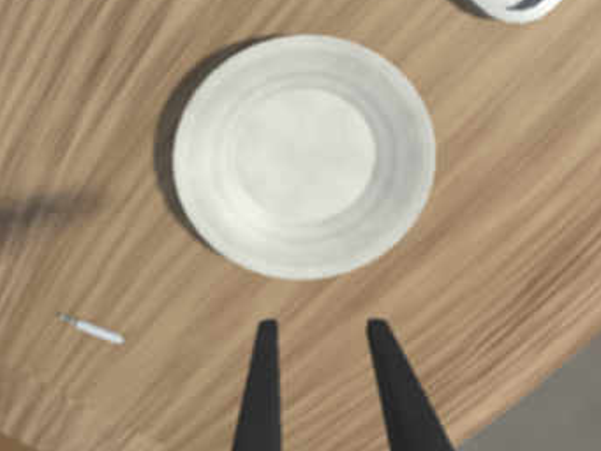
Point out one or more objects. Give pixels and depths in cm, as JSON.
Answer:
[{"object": "plate", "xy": [304, 157], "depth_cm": 28.4}, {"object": "plug", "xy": [94, 330], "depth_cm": 32.7}]

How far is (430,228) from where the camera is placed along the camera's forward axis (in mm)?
316

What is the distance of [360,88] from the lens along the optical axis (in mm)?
262

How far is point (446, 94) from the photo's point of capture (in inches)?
10.88

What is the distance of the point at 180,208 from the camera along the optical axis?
29.7 cm

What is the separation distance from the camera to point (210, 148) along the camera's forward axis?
270 mm

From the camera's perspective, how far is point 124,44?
25.0cm

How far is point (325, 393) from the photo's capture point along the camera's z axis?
37.9 centimetres

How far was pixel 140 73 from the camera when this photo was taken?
0.846ft

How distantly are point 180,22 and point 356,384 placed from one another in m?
0.282

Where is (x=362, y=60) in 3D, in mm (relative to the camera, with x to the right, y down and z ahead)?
(32, -83, 248)

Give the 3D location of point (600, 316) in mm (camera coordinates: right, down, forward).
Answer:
(248, 67, 368)
